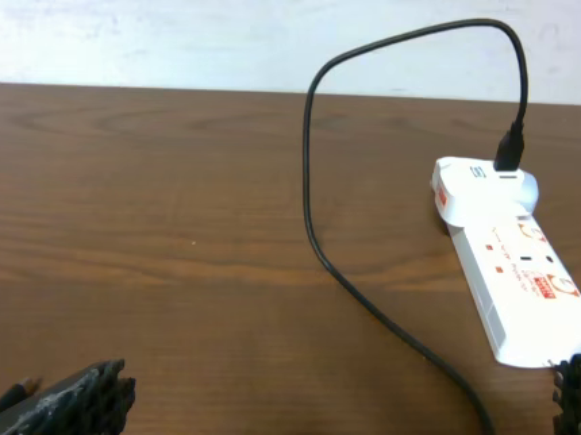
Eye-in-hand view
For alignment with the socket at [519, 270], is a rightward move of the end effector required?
yes
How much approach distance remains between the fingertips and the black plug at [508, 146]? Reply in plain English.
Depth-wise, along the approach, the black plug at [508, 146] lies in front of the fingers by 9.2 inches.
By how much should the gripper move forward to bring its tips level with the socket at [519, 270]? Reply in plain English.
Counting only the direction the gripper points, the socket at [519, 270] is ahead of the jaw tips by 6.6 inches.
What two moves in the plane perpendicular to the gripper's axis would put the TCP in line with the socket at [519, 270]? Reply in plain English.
The alignment correction needed for the socket at [519, 270] in the gripper's own frame is 4.5 inches right and 2.3 inches down.
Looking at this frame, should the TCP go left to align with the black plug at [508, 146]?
no
